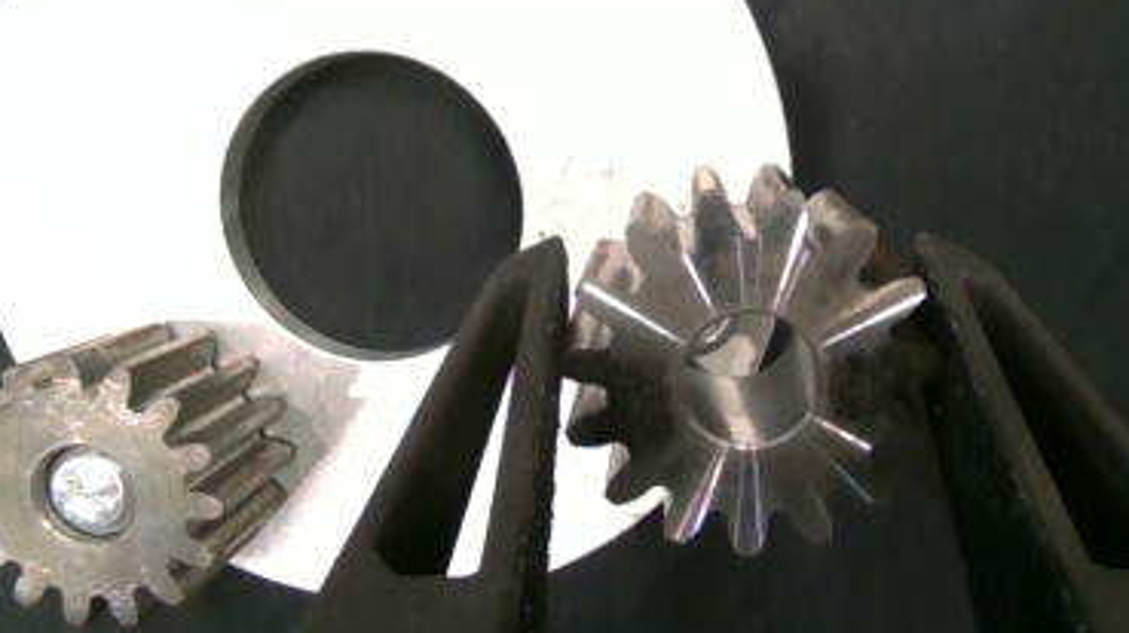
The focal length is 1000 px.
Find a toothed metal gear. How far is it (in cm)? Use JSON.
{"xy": [729, 347], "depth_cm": 11.0}
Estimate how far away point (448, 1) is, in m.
0.155
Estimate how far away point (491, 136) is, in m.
0.165
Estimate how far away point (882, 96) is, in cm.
16.1
